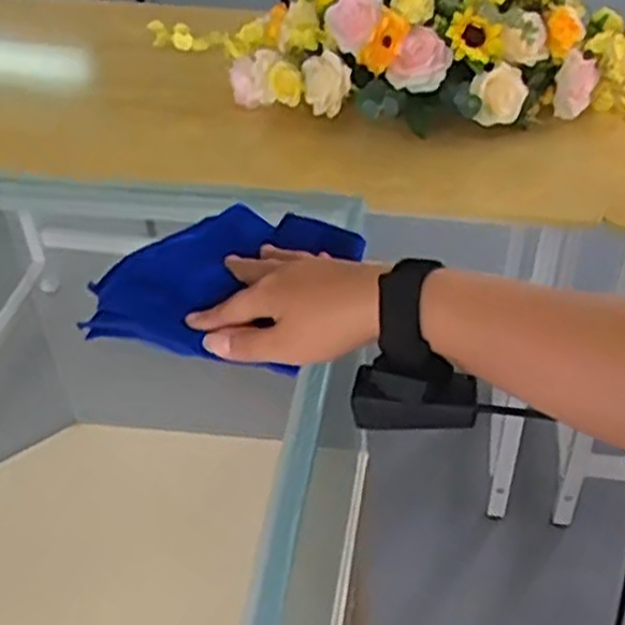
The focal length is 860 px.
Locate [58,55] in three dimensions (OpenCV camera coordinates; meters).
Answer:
(-0.388, -0.394, 1.336)

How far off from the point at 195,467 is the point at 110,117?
26.08 inches

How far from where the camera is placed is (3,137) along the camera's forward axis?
1.349 m

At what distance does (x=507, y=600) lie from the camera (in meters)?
1.586

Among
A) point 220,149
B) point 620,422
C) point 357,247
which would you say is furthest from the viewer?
point 220,149

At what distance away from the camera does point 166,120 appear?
1.330m

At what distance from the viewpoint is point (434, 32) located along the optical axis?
1103mm

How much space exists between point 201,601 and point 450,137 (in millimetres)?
674

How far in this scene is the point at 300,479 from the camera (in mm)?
463

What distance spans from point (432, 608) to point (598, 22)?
106.3 centimetres

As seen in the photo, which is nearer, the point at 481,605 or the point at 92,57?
the point at 92,57

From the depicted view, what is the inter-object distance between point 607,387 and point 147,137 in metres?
1.057

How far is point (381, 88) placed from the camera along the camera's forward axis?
115.4cm

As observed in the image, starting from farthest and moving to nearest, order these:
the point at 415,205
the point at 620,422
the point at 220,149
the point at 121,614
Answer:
1. the point at 220,149
2. the point at 415,205
3. the point at 121,614
4. the point at 620,422

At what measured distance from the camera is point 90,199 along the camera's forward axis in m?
0.683

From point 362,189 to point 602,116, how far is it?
1.217ft

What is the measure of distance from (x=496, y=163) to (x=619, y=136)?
0.214m

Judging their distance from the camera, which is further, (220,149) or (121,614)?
(220,149)

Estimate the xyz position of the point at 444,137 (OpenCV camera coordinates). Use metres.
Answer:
(0.182, -0.242, 1.173)

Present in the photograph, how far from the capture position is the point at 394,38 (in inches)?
43.90

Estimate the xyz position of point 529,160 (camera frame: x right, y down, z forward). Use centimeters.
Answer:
(29.4, -20.6, 113.6)

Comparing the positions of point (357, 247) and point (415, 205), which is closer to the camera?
point (357, 247)

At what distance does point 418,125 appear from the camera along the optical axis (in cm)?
117.4
